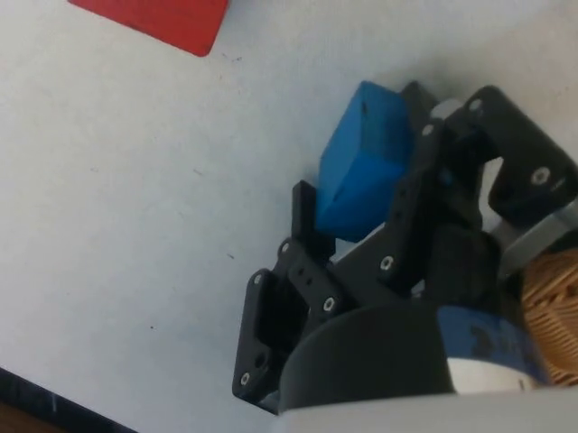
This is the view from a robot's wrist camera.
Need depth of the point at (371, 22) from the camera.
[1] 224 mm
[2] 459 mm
[1] 224 mm
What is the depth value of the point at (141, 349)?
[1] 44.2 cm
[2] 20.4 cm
[1] 44.2 cm
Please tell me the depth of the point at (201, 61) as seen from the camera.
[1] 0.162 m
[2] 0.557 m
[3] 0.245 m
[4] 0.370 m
[3] 0.245 m
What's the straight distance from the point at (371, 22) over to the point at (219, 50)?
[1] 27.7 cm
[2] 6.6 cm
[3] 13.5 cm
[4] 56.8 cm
[2] 6.6 cm
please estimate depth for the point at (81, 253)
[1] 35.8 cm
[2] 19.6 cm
[1] 35.8 cm
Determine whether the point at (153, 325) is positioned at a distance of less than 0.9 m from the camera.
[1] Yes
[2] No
[1] Yes
